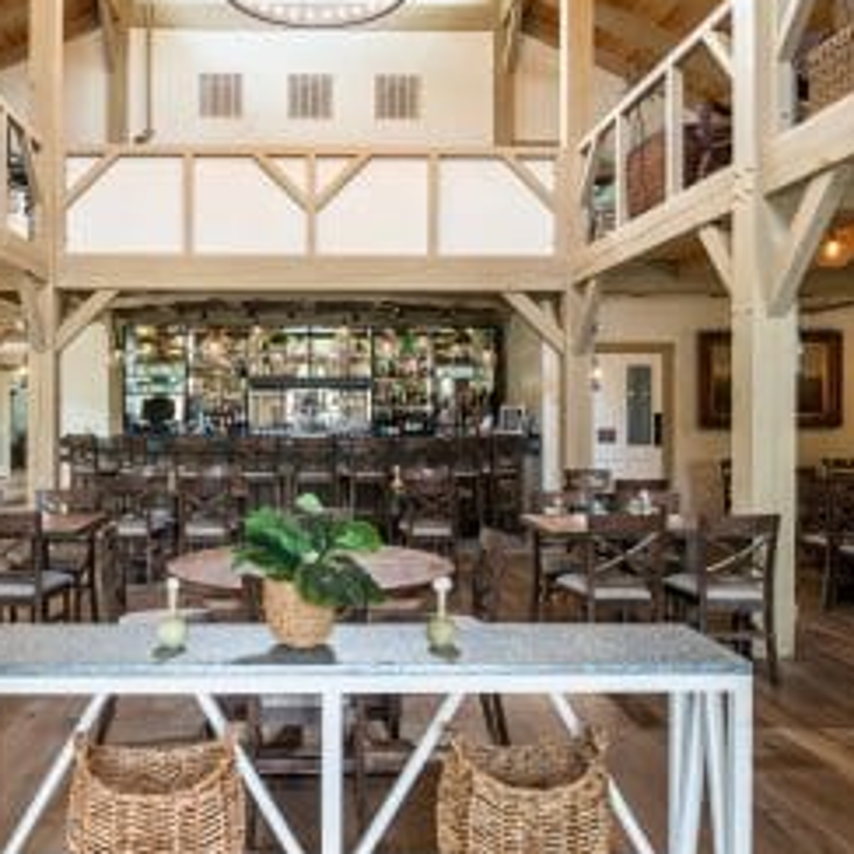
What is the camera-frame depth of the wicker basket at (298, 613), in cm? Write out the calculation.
Edges: (263, 612), (336, 612)
Physical size parallel to the image plane ≈ 19.6 cm
Apparent size = 336 − 263 = 73 px
Focal length ≈ 930 px
Distance = focal length × physical size / apparent size = 930 × 19.6 / 73 = 249.7 cm
